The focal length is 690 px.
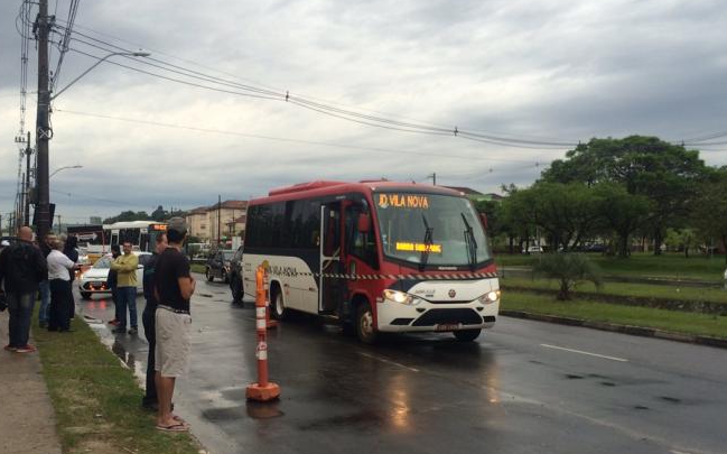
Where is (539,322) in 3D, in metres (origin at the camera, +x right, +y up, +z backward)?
(4.49, -2.43, -17.59)

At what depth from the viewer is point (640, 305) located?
23009mm

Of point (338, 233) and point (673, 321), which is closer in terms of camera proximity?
point (338, 233)

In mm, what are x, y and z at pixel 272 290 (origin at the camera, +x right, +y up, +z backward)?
(-2251, -1585, -17058)

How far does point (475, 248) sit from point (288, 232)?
210 inches

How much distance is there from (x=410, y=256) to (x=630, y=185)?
54458mm

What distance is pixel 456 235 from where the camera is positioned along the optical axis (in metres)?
12.5

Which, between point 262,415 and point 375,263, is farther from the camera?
point 375,263

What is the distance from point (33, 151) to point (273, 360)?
36.0 metres

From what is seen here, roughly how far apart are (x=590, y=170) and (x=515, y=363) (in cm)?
5728

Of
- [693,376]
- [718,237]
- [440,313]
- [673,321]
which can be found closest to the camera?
[693,376]

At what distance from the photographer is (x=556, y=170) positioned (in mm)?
68702

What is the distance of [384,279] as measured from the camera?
11.8 m

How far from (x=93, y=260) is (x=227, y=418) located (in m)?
31.6

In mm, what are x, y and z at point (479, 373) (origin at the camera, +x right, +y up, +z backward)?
(1634, -2059, -9656)

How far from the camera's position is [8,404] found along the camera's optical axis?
7.03 meters

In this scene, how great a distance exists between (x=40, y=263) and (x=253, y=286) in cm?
791

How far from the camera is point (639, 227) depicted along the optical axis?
194 ft

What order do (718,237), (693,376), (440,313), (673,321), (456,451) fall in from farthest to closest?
(718,237)
(673,321)
(440,313)
(693,376)
(456,451)

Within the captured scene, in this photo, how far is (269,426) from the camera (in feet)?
22.5

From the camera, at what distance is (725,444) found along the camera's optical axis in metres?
6.26

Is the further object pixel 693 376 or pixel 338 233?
pixel 338 233

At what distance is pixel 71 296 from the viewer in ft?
44.5
